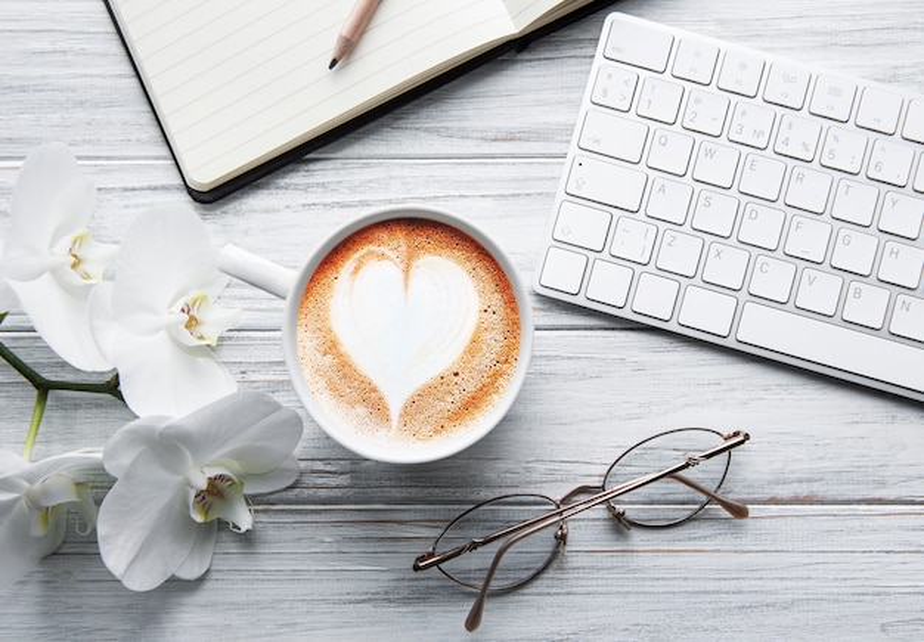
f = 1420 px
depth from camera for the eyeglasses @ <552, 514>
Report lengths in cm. 54.5 cm
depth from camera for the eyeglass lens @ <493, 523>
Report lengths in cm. 56.0 cm
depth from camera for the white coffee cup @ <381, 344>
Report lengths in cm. 51.5 cm
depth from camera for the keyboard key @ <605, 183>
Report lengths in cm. 55.3 cm
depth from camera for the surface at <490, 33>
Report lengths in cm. 55.5 cm
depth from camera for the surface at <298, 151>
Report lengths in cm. 56.0 cm
